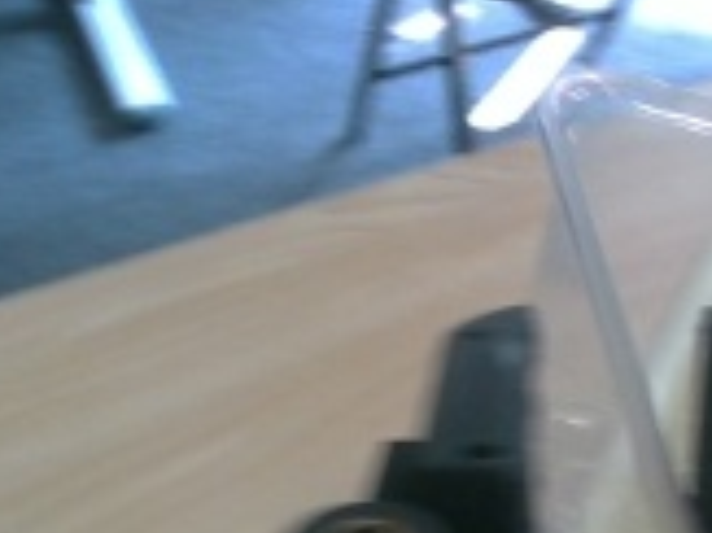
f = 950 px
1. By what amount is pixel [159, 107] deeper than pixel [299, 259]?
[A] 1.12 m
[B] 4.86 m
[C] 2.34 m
[A]
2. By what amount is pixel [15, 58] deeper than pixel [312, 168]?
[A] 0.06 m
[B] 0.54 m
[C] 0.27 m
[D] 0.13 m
[C]
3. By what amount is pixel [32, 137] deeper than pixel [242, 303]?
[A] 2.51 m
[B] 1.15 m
[B]
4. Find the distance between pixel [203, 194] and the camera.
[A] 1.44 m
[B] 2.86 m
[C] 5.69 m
[A]
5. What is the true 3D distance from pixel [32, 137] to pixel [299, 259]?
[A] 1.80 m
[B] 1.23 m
[B]
